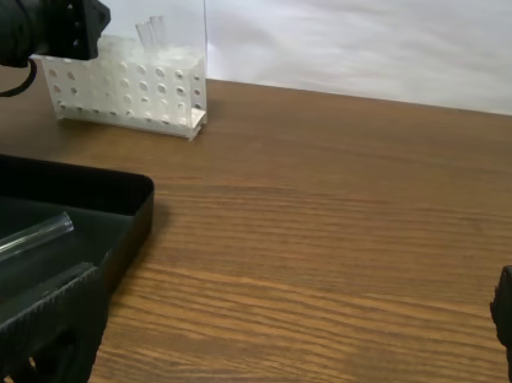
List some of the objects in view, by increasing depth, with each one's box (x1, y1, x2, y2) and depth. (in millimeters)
1. white perforated rack: [41, 36, 206, 139], 463 mm
2. clear glass tube: [150, 15, 168, 48], 592 mm

